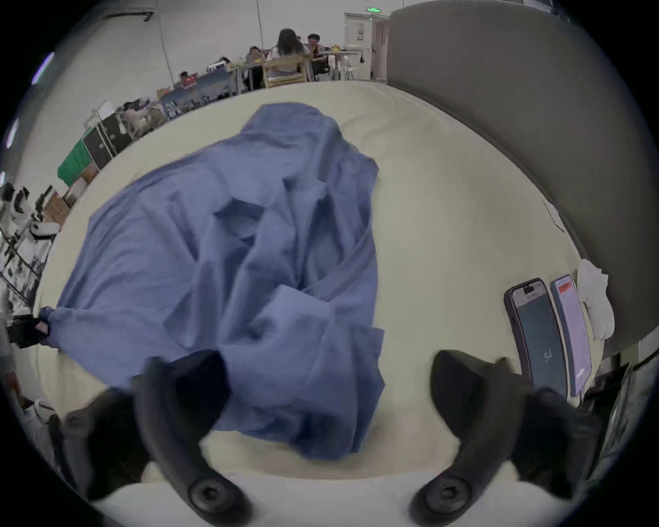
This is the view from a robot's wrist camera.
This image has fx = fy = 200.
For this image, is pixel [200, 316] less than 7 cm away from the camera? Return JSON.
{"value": false}

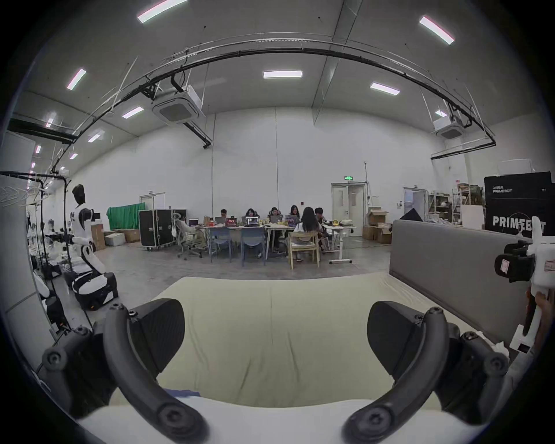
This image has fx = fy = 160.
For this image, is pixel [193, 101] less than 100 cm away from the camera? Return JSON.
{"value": false}

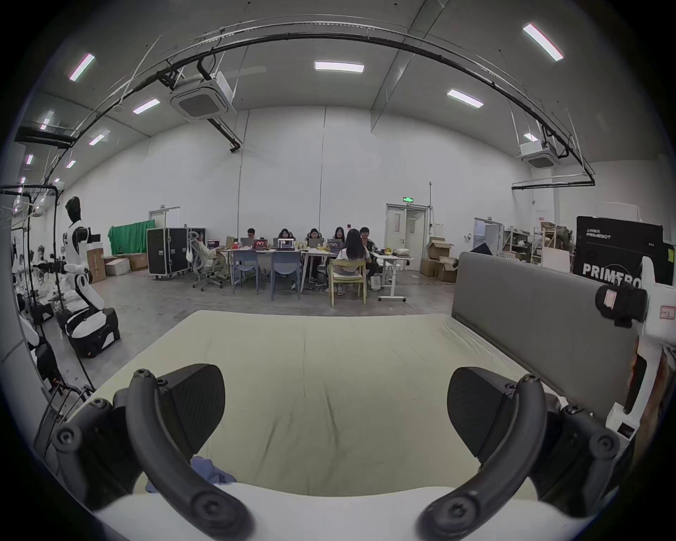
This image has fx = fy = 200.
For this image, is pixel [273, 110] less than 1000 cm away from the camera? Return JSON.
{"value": true}

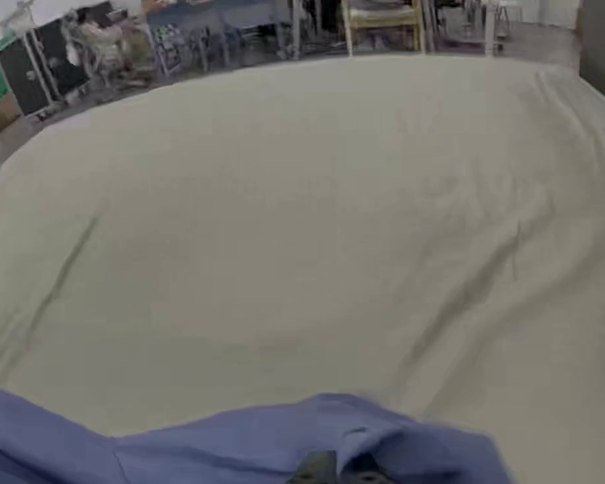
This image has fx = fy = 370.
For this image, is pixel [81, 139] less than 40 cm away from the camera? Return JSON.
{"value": false}

